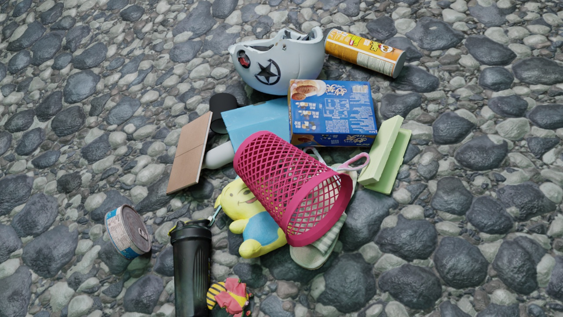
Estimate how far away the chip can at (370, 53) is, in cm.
112.1
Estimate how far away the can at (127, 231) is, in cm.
97.5
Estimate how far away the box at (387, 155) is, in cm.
98.0
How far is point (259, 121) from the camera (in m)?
1.01
